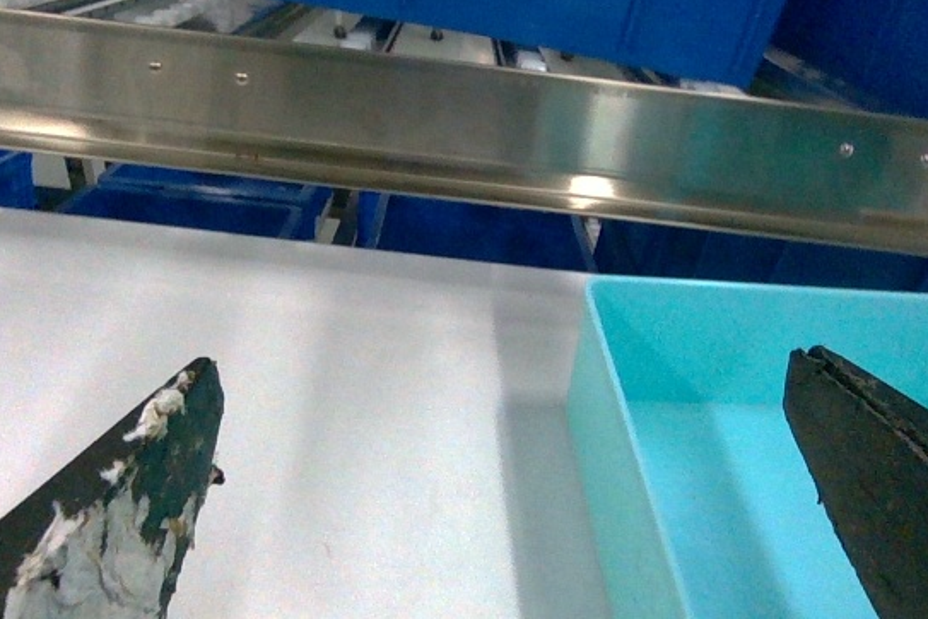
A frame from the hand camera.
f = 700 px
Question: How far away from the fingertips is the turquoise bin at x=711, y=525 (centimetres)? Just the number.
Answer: 34.3

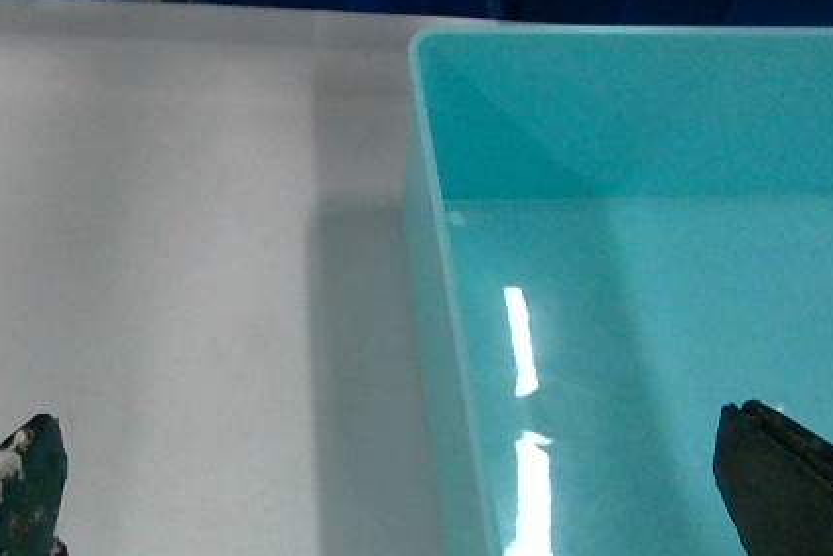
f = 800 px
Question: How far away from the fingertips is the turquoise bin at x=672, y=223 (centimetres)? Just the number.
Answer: 31.8

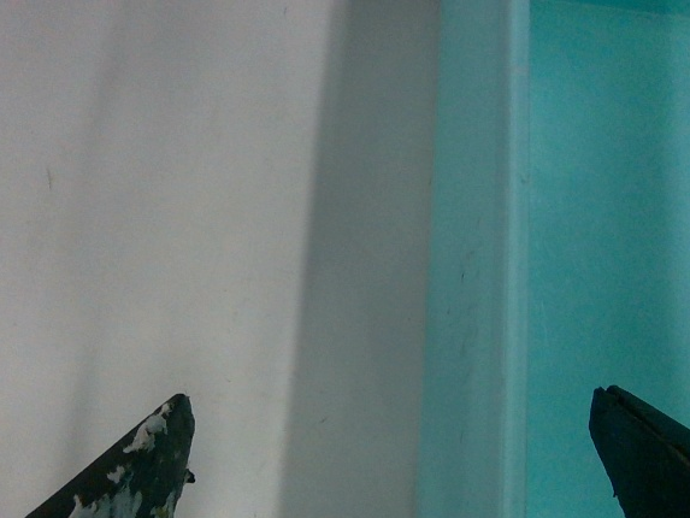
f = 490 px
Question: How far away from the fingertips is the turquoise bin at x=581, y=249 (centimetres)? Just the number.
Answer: 11.8

